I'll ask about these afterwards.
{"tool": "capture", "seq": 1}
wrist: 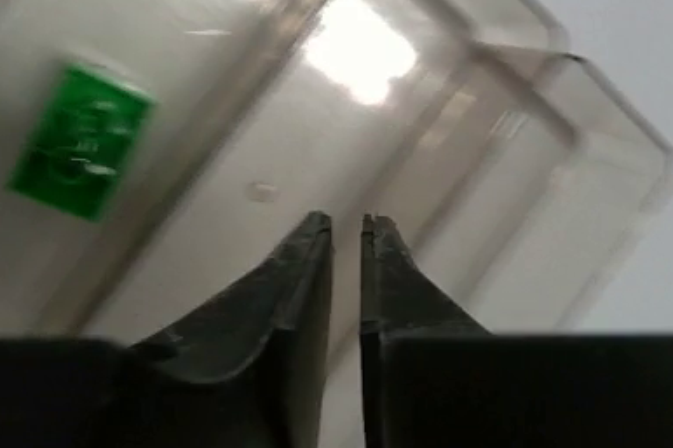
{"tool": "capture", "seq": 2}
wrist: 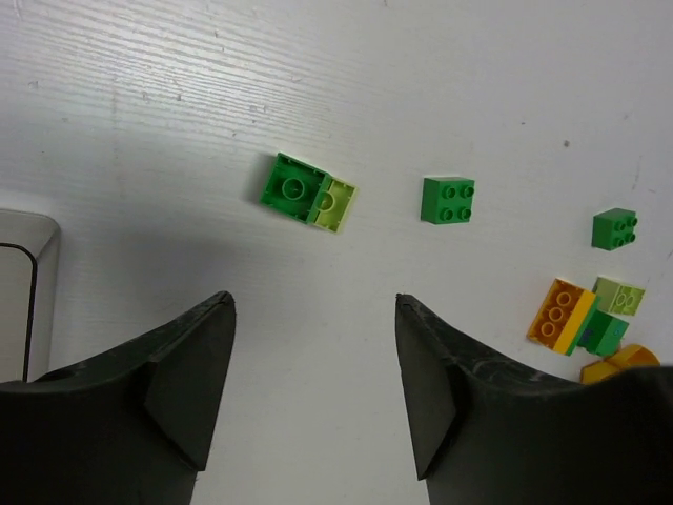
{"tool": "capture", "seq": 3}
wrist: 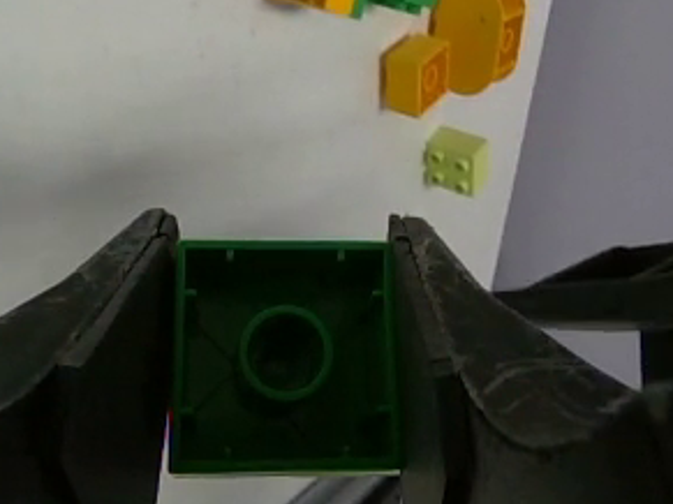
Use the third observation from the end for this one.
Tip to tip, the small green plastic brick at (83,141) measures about 5 centimetres.
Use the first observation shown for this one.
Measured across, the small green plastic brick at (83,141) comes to 3 centimetres.
